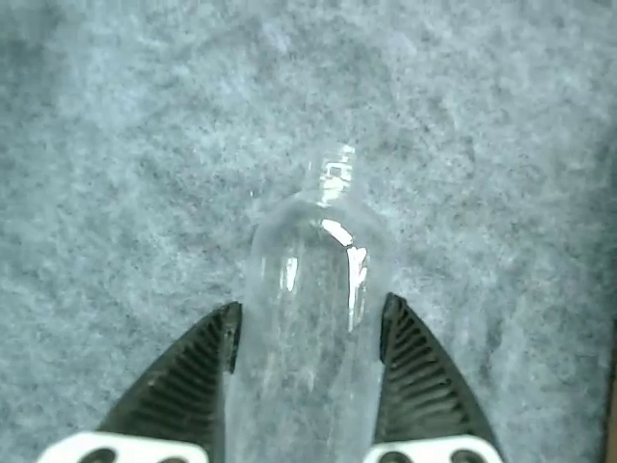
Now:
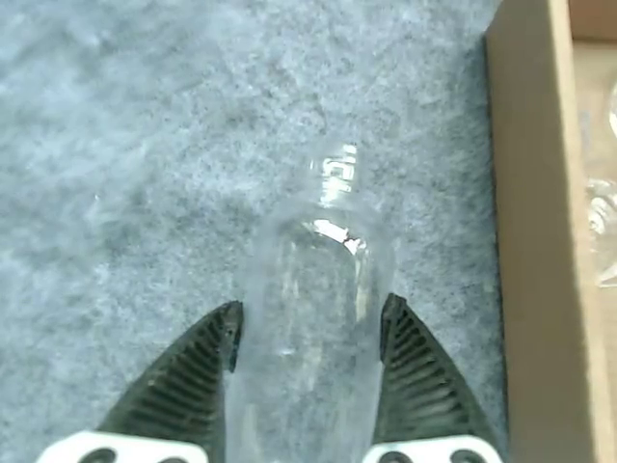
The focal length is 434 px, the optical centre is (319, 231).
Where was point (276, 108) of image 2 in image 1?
[430, 144]
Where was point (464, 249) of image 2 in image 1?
[584, 318]
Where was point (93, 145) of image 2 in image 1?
[256, 143]
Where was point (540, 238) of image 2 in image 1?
out of view
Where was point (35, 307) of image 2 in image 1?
[174, 285]
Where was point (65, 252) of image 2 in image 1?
[211, 239]
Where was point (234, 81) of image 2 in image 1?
[396, 110]
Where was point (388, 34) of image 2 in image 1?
[548, 94]
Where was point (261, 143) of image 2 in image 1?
[410, 174]
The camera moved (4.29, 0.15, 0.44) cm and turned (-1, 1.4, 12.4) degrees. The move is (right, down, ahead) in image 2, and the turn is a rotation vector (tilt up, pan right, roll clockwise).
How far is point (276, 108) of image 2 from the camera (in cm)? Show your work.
Same point in image 1: (430, 144)
Lens distortion: small
With the camera's turn undone = (430, 144) rotated by (1, -1.4, -12.4) degrees = (397, 116)
Parallax in x = 397 - 276 = 121 px
Pixels from centre = 397 - 319 = 78 px
Depth = (focal length × move right - pixels from centre × move ahead) / parallax = (434 × 4.29 - 78 × 0.44) / 121 = (1861.86 - 34.32) / 121 = 1827.54 / 121 = 15.1 cm
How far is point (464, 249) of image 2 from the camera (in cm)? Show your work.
Same point in image 1: (584, 318)
Lens distortion: small
With the camera's turn undone = (584, 318) rotated by (1, -1.4, -12.4) degrees = (581, 252)
Parallax in x = 581 - 464 = 117 px
Pixels from centre = 581 - 319 = 262 px
Depth = (focal length × move right - pixels from centre × move ahead) / parallax = (434 × 4.29 - 262 × 0.44) / 117 = (1861.86 - 115.28) / 117 = 1746.58 / 117 = 14.9 cm
